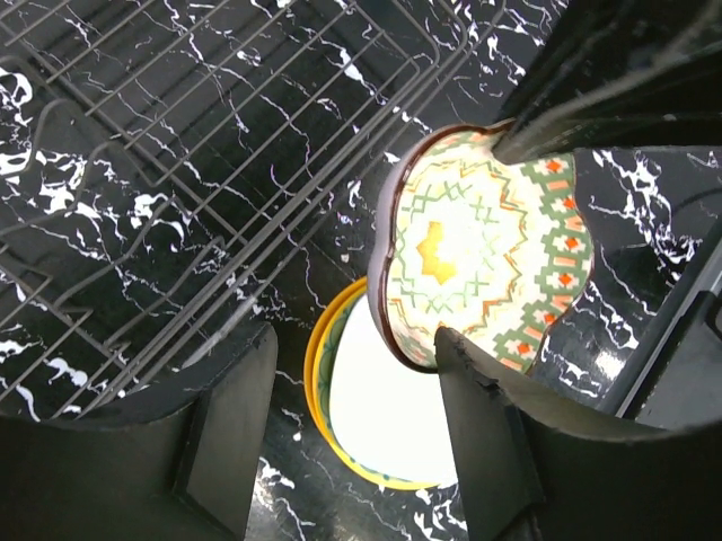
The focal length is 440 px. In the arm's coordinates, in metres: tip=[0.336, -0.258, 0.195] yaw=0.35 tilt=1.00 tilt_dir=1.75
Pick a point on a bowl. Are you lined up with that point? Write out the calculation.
Bowl: pixel (482, 254)
Where the gripper would land if lowered vertically: (357, 331)
Gap right in the picture ≈ 0.060 m
Gap up in the picture ≈ 0.032 m
Picture right, in the arm's axes = (cos(yaw), sin(yaw)) = (cos(0.35), sin(0.35)) = (0.939, 0.343)
Picture up, in the arm's axes = (-sin(yaw), cos(yaw)) = (-0.343, 0.939)
Move = gap right × picture right + gap up × picture up = 0.060 × (0.939, 0.343) + 0.032 × (-0.343, 0.939) = (0.045, 0.051) m
Target = tip + move = (0.336, -0.258) + (0.045, 0.051) = (0.381, -0.207) m
Distance to move = √(0.045² + 0.051²) = 0.068 m
Lined up (within 0.02 m)? 0.068 ≥ 0.02, so no
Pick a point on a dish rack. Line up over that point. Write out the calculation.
Dish rack: pixel (169, 151)
Where the gripper would land if lowered vertically: (357, 331)
Gap right in the picture ≈ -0.093 m
Gap up in the picture ≈ 0.124 m
Picture right, in the arm's axes = (cos(yaw), sin(yaw)) = (cos(0.35), sin(0.35)) = (0.939, 0.343)
Picture up, in the arm's axes = (-sin(yaw), cos(yaw)) = (-0.343, 0.939)
Move = gap right × picture right + gap up × picture up = -0.093 × (0.939, 0.343) + 0.124 × (-0.343, 0.939) = (-0.130, 0.085) m
Target = tip + move = (0.336, -0.258) + (-0.130, 0.085) = (0.206, -0.173) m
Distance to move = √((-0.130)² + 0.085²) = 0.155 m
Already lined up (within 0.02 m)? 0.155 ≥ 0.02, so no
